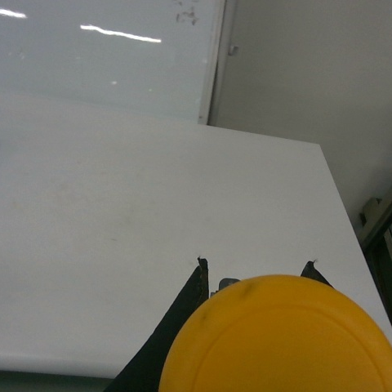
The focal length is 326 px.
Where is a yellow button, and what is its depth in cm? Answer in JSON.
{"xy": [284, 337], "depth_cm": 6.4}
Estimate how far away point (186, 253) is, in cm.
42.6
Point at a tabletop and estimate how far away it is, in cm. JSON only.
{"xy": [121, 212], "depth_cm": 45.6}
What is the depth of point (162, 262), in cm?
40.9
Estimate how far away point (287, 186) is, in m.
0.578
